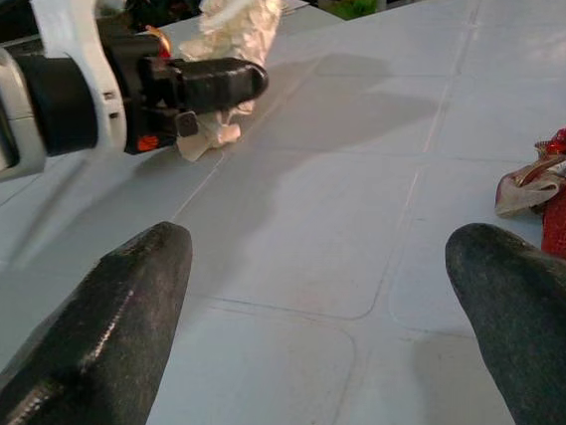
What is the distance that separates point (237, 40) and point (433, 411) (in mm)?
241

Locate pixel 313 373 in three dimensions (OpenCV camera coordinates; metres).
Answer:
(0.010, 0.053, 0.132)

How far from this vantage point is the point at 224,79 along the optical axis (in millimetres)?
233

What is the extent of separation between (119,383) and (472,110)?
0.241 meters

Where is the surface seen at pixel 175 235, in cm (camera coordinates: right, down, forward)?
(-2.4, 0.5, 9.1)

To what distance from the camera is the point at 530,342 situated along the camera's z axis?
0.227 feet

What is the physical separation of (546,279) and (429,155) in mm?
153

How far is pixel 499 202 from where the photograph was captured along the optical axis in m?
0.167

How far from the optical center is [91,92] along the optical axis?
19.0cm

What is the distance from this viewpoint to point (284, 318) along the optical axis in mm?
151

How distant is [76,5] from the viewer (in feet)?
0.600

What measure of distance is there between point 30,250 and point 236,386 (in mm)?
144

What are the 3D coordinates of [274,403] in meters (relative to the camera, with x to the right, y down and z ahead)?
(-0.003, 0.060, 0.126)

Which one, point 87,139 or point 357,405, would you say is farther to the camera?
point 87,139

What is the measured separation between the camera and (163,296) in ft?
0.259

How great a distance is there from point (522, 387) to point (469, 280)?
2.4 cm

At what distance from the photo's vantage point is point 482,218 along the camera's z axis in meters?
0.172

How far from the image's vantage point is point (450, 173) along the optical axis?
7.86 inches

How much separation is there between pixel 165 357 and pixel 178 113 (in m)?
0.157

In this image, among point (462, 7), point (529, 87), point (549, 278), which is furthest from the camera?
point (462, 7)

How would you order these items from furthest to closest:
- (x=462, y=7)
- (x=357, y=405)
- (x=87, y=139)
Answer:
(x=462, y=7)
(x=87, y=139)
(x=357, y=405)

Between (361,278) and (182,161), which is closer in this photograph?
(361,278)

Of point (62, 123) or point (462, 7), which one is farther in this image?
point (462, 7)
